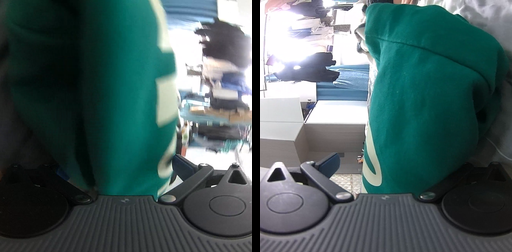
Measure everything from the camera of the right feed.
Between pixel (326, 121) and pixel (282, 137), the lens is nearest to pixel (282, 137).
The distance between the lens and pixel (303, 127) is 1.6 meters.
Measured from the camera, the farther of pixel (332, 146) and pixel (295, 44) is pixel (332, 146).
The direct distance between pixel (326, 121) and pixel (358, 128) works out to 0.4 meters.
